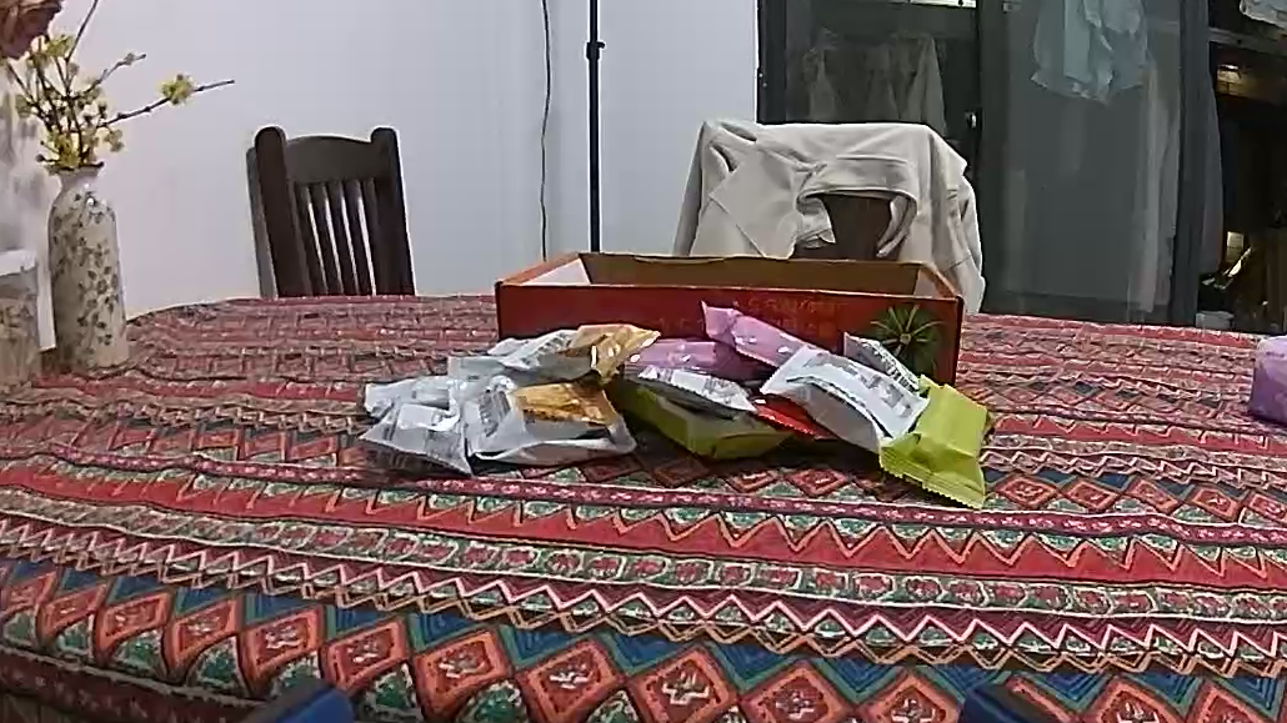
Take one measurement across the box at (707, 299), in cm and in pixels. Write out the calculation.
Real span ≈ 33.8 cm
Edges: (503, 278), (959, 326)
Apparent span = √((959 − 503)² + (326 − 278)²) = 459 px
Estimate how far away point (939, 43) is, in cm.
232.0
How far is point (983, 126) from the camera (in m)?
2.13
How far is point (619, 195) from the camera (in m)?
2.15
